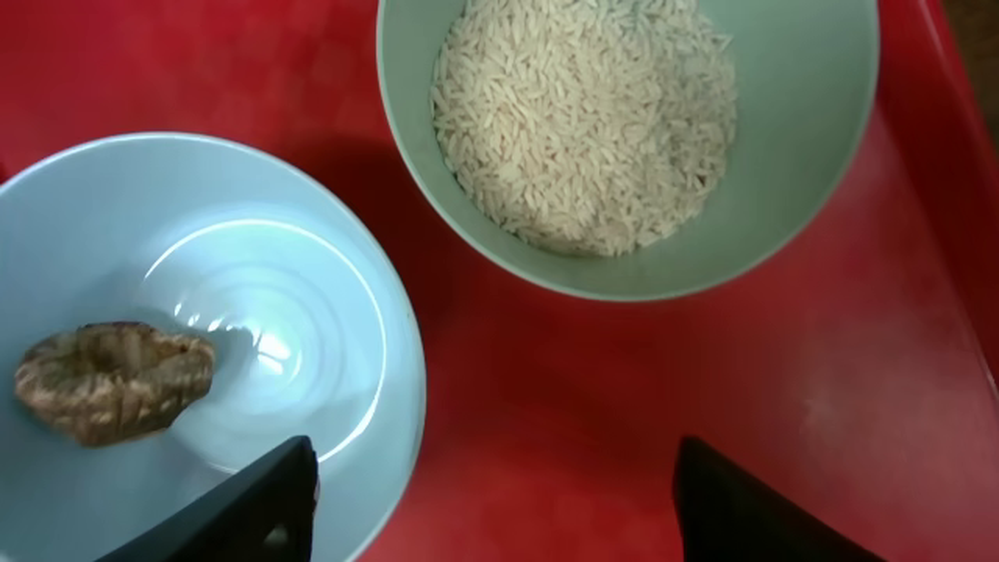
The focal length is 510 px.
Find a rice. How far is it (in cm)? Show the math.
Location: (584, 91)
Edges: (436, 128), (734, 128)
Apparent size = 734 - 436 = 298 px
True size: about 9.4 cm
Depth = focal length * true size / apparent size = 510 * 9.4 / 298 = 16.1 cm
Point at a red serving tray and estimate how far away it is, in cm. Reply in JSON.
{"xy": [817, 364], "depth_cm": 17.7}
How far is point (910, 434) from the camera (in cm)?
18.0
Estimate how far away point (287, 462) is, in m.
0.08
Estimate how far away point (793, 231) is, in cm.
12.2
